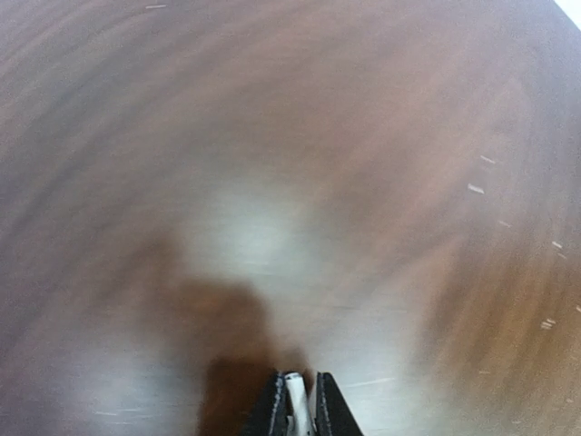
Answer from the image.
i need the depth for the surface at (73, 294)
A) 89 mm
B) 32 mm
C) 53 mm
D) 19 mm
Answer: A)
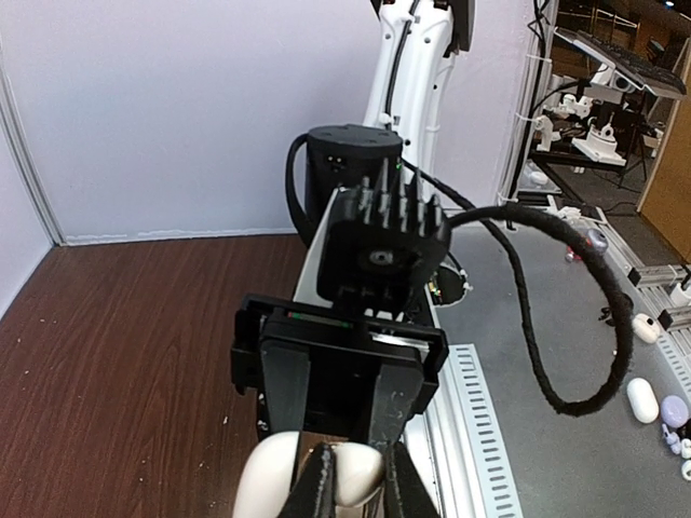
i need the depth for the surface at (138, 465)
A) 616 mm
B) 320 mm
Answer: B)
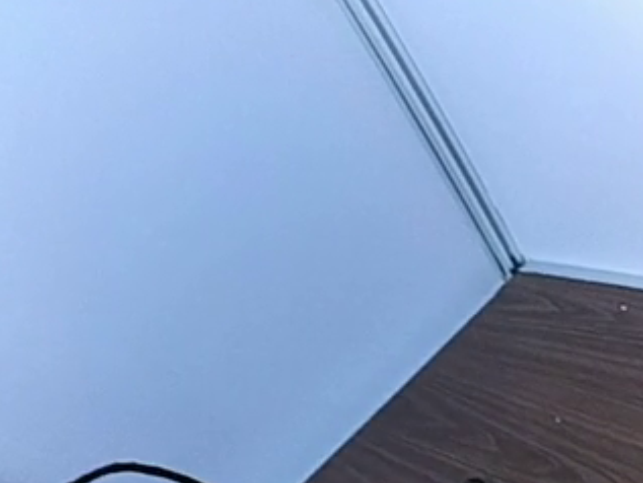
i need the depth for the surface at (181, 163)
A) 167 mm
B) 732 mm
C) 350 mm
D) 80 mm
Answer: B)
